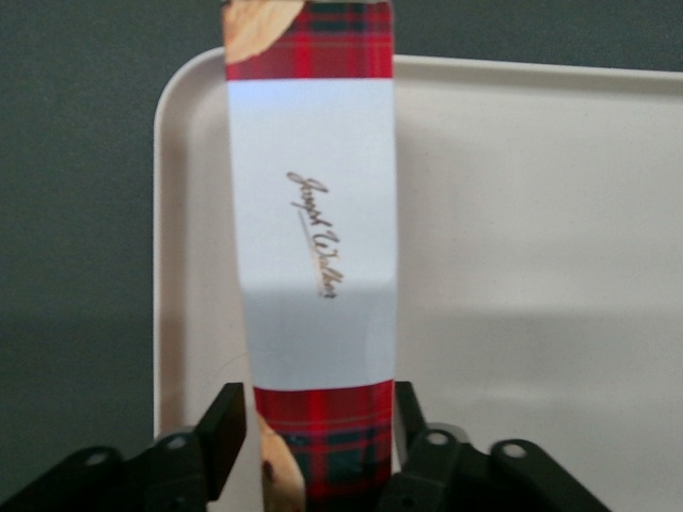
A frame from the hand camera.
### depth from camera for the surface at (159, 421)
It's about 0.178 metres away.

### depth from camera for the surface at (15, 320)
It's about 0.183 metres away.

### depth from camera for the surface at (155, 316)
It's about 0.172 metres away.

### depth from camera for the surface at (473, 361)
It's about 0.188 metres away.

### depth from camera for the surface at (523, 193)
It's about 0.180 metres away.

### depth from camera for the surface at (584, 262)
It's about 0.184 metres away.

